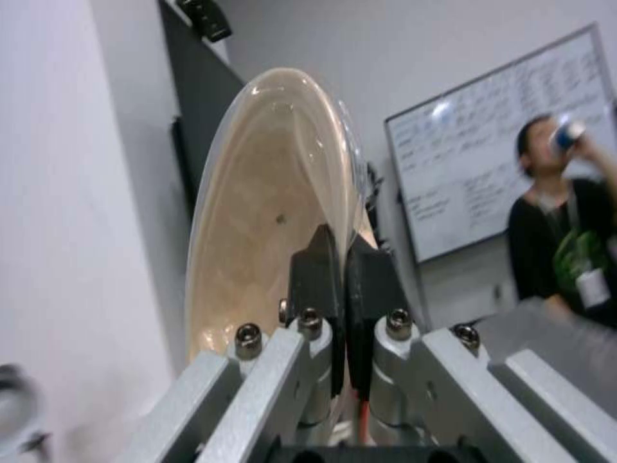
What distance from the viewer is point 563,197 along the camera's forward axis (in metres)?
1.45

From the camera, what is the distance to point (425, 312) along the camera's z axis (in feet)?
8.40

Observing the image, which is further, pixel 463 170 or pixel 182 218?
pixel 463 170

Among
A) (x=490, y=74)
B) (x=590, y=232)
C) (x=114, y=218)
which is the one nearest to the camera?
(x=114, y=218)

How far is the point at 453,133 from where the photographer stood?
2.31 metres

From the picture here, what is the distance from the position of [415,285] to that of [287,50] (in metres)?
1.79

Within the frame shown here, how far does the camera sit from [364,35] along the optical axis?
2452 mm

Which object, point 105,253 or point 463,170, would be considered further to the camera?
point 463,170

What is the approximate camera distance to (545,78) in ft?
7.09

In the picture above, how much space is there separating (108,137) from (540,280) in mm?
1799

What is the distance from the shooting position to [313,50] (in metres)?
2.55

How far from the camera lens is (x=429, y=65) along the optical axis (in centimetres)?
236.4

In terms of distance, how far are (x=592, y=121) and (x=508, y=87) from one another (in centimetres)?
57.7

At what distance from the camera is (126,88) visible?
2.812 ft

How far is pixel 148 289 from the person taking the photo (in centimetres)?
80.3

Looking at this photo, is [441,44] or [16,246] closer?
[16,246]

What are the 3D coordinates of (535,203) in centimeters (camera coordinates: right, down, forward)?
(109.8, -10.6, 149.8)

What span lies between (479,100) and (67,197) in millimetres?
2446

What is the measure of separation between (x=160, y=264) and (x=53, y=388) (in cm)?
43.8

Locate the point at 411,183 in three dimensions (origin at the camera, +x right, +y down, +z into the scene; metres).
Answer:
(0.786, -0.281, 2.390)

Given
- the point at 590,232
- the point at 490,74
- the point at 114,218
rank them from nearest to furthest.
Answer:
the point at 114,218 → the point at 590,232 → the point at 490,74

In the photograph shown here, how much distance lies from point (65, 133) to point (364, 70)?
6.933ft

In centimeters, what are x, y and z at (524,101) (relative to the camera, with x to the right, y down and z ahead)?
(154.0, -69.9, 220.5)
